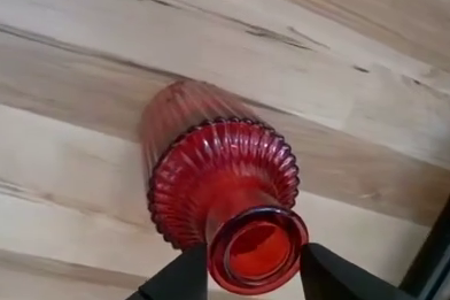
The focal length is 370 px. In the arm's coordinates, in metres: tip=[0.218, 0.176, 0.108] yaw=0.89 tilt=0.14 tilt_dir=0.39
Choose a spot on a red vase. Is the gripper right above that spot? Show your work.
Red vase: pixel (226, 217)
Spot straight below the gripper: (259, 245)
Offset right in the picture ≈ -0.010 m
Offset up in the picture ≈ 0.010 m
Picture right, in the arm's axes = (cos(yaw), sin(yaw)) = (cos(0.89), sin(0.89)) = (0.629, 0.777)
Picture up, in the arm's axes = (-sin(yaw), cos(yaw)) = (-0.777, 0.629)
Move = offset right × picture right + offset up × picture up = -0.010 × (0.629, 0.777) + 0.010 × (-0.777, 0.629) = (-0.014, -0.001) m
Goal = tip + move = (0.218, 0.176) + (-0.014, -0.001) = (0.204, 0.175) m
Length of the move = √((-0.014)² + (-0.001)²) = 0.014 m
Lined up (within 0.02 m)? 0.014 < 0.02, so yes
